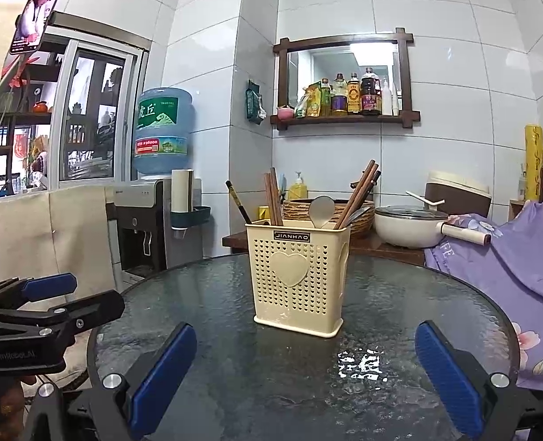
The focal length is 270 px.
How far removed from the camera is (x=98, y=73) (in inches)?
40.00

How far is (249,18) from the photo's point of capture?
1.146 meters

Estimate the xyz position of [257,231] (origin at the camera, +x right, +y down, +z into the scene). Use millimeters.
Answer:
(-19, 15, 385)

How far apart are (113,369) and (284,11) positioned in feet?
6.211

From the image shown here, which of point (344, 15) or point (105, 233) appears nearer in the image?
point (105, 233)

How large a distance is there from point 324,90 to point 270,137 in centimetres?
39.6

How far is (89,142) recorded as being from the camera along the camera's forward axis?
1.065m

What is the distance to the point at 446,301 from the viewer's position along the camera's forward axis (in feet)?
1.430

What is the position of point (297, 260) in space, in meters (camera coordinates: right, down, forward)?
(0.035, 0.053, 0.360)

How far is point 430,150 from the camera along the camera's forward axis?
1.135 metres

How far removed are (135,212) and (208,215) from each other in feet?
1.054

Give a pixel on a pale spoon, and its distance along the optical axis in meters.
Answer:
[321, 210], 0.361 meters

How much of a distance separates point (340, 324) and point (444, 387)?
13.22 inches

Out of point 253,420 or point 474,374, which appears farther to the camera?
point 253,420

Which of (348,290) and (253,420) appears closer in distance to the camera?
(253,420)

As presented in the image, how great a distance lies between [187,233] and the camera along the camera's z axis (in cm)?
117.4

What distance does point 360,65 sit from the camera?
1239 millimetres

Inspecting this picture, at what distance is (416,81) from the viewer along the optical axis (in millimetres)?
1114
